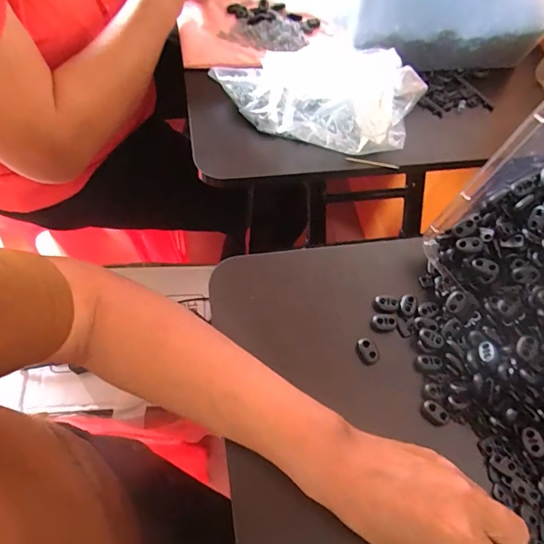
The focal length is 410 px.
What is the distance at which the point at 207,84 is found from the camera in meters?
0.50

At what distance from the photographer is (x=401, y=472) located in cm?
26.4

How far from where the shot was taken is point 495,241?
358 mm

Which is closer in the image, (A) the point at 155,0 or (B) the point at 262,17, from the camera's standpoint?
(A) the point at 155,0

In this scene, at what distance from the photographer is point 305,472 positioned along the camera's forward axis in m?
0.27

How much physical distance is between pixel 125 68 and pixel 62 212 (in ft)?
1.00

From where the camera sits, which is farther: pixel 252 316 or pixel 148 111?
pixel 148 111

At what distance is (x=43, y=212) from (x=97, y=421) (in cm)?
33.9

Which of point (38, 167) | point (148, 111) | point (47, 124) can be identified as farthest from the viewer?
point (148, 111)

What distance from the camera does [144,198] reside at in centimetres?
69.9

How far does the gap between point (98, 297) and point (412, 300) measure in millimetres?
263

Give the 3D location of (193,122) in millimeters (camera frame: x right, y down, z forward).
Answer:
(-89, -168, 467)

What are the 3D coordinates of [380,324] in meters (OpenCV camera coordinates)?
(0.095, 0.046, 0.365)

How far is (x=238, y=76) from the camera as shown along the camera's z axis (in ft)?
1.53

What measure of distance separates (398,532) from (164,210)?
0.60 meters

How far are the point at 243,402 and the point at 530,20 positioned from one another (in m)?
0.56

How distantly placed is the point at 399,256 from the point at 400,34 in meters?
0.28

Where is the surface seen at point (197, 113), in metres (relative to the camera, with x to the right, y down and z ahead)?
(-0.086, -0.181, 0.476)

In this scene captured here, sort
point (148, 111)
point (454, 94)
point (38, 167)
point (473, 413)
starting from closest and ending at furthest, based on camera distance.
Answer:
point (473, 413), point (38, 167), point (454, 94), point (148, 111)

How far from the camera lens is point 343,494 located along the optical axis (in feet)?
0.86

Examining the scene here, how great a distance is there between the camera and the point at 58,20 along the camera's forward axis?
468mm

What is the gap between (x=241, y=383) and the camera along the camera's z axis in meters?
0.28

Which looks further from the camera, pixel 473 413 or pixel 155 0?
pixel 155 0
